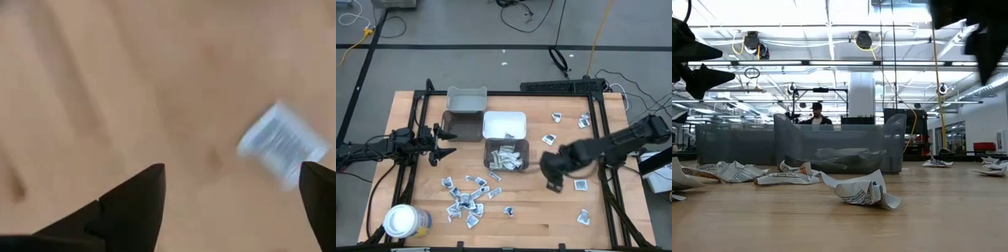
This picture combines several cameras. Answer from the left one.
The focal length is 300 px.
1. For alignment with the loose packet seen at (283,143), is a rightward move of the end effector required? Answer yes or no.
yes
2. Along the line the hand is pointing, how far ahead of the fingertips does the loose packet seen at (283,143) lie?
11cm
